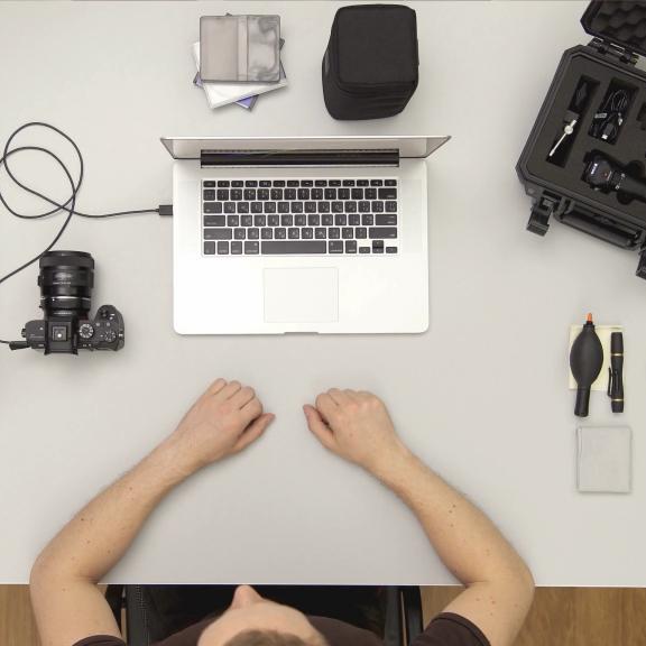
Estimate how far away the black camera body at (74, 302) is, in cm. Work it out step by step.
Edge pixels: (8, 344), (124, 343)
Physical size across the line of sight ≈ 20.3 cm
Size in the image = √((124 - 8)² + (344 - 343)²) = 116 px
Focal length ≈ 590 px
Distance from the camera = focal length × physical size / size in the image = 590 × 20.3 / 116 = 103.2 cm
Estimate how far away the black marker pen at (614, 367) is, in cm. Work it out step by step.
Edge pixels: (615, 331), (615, 413)
Physical size across the line of sight ≈ 15.0 cm
Size in the image = 413 - 331 = 82 px
Distance from the camera = focal length × physical size / size in the image = 590 × 15.0 / 82 = 107.9 cm
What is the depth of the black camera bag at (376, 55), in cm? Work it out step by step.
Edge pixels: (370, 4), (370, 120)
Physical size across the line of sight ≈ 18.7 cm
Size in the image = 120 - 4 = 116 px
Distance from the camera = focal length × physical size / size in the image = 590 × 18.7 / 116 = 95.1 cm
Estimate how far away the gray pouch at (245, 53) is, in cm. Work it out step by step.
Edge pixels: (199, 47), (281, 47)
Physical size across the line of sight ≈ 15.2 cm
Size in the image = 281 - 199 = 82 px
Distance from the camera = focal length × physical size / size in the image = 590 × 15.2 / 82 = 109.4 cm
